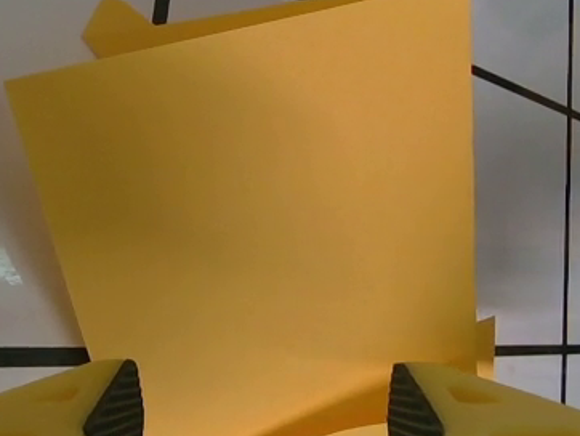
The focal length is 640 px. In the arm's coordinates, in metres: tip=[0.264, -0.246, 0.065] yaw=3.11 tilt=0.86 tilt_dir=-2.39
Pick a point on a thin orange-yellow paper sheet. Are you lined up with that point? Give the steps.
Thin orange-yellow paper sheet: at (253, 175)
Going straight down, the gripper lands at: (127, 347)
Gap right in the picture: about 0.017 m
Gap up in the picture: about 0.035 m
Picture right, in the arm's axes = (cos(yaw), sin(yaw)) = (cos(3.11), sin(3.11)) = (-1.000, 0.032)
Picture up, in the arm's axes = (-sin(yaw), cos(yaw)) = (-0.032, -1.000)
Move = gap right * picture right + gap up * picture up = 0.017 * (-1.000, 0.032) + 0.035 * (-0.032, -1.000) = (-0.018, -0.034) m
Goal = tip + move = (0.264, -0.246) + (-0.018, -0.034) = (0.246, -0.280) m
Distance to move = sqrt((-0.018)^2 + (-0.034)^2) = 0.038 m
Lined up (within 0.02 m)? 0.038 >= 0.02, so no
